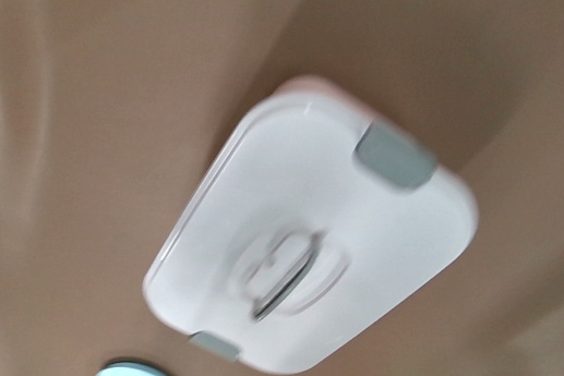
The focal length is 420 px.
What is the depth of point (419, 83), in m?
0.443
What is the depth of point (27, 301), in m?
0.795
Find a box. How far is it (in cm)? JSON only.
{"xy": [322, 199], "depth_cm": 37.4}
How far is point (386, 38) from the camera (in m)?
0.422
